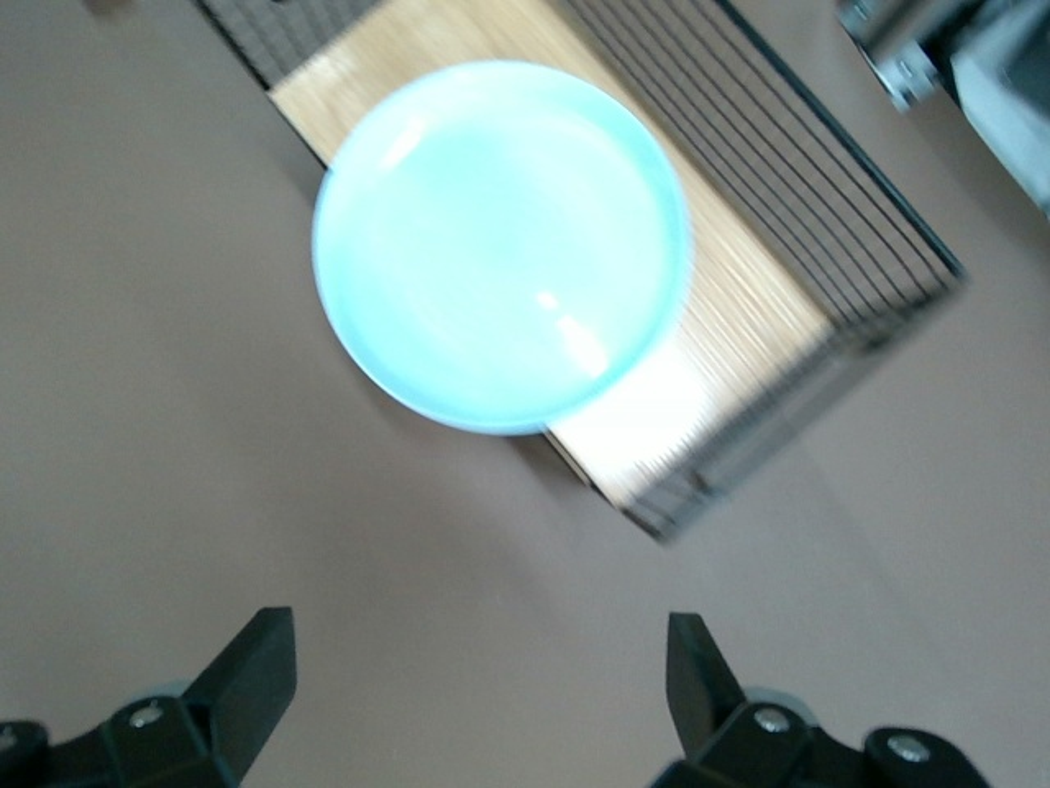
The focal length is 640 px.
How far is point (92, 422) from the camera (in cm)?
48.3
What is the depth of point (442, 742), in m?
0.472
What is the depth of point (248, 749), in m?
0.125
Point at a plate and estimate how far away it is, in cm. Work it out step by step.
Pixel: (501, 247)
Endpoints: (353, 359), (643, 126)
Size in the image = √((643 - 353)² + (359 - 126)²) = 372 px
Actual size ≈ 18.5 cm
Distance from the camera = focal length × actual size / size in the image = 640 × 18.5 / 372 = 31.8 cm
